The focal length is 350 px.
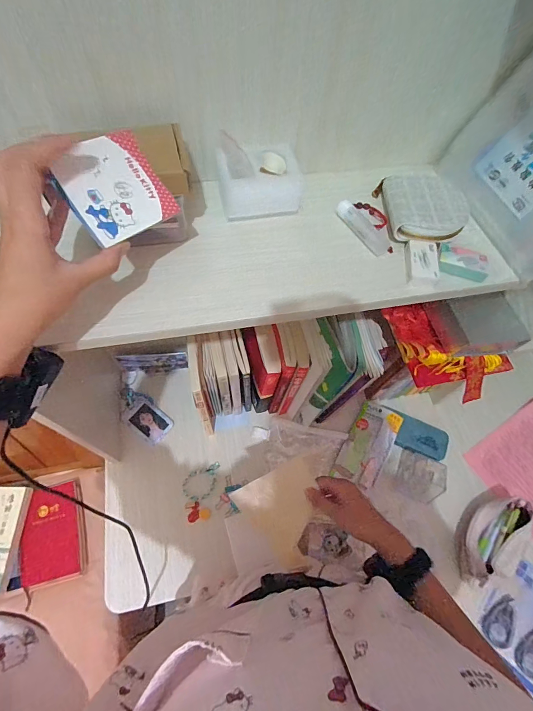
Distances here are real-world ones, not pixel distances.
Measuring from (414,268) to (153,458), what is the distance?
0.64m

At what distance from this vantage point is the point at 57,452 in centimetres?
90.5

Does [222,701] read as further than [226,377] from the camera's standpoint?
No

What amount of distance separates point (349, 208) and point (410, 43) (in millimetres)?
172

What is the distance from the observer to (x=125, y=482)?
72.2 cm

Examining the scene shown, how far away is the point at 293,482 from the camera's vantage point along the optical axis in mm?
532

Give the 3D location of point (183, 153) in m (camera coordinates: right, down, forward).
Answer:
(-0.094, -0.229, 0.393)

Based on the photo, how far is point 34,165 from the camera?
0.811 feet

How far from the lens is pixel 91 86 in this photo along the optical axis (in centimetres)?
35.7

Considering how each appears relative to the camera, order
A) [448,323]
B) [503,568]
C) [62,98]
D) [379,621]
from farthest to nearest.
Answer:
1. [503,568]
2. [448,323]
3. [62,98]
4. [379,621]

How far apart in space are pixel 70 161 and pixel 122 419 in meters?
0.60

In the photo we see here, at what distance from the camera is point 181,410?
801 millimetres

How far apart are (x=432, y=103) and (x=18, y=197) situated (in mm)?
464

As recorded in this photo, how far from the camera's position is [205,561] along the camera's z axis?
660mm

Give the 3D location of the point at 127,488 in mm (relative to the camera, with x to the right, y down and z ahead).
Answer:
(-287, 274, 718)

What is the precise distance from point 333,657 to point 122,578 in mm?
560

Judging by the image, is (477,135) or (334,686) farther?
(477,135)

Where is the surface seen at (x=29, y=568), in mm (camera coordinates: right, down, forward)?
(-577, 520, 848)

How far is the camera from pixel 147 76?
358 mm

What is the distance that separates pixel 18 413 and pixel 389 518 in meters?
0.67

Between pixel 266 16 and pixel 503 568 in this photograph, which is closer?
pixel 266 16

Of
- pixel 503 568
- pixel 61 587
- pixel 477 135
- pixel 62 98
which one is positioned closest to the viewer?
pixel 62 98

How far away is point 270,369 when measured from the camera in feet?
2.13
